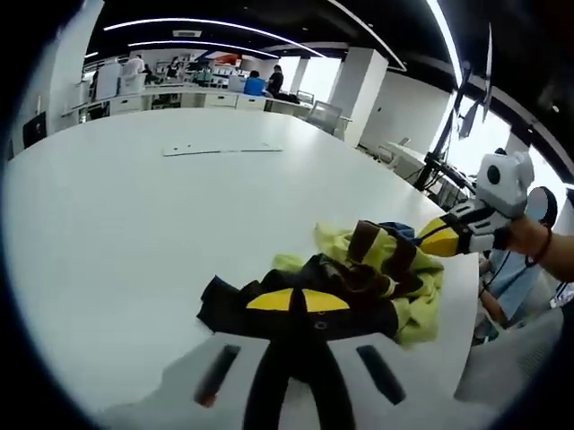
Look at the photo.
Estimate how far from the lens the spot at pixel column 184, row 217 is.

8 in

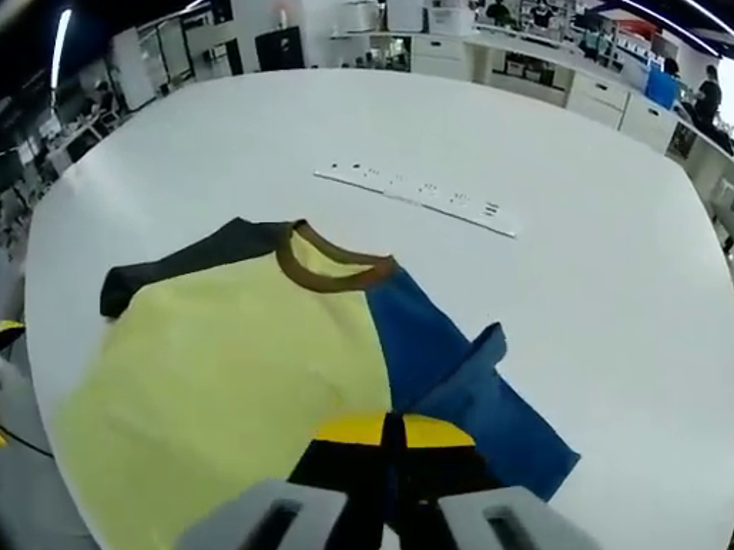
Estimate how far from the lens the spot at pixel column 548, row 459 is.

6 in

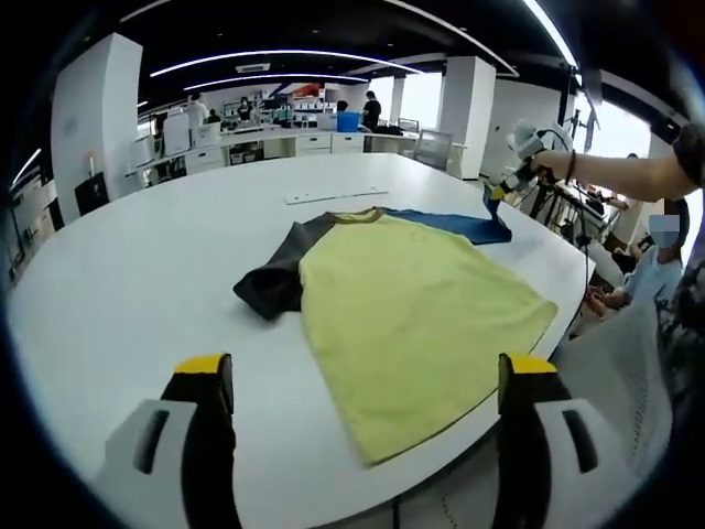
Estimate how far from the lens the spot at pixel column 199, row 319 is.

10 in

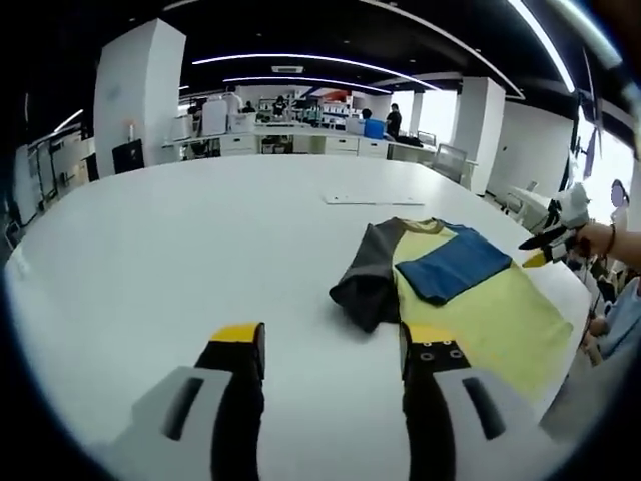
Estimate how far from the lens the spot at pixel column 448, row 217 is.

20 in

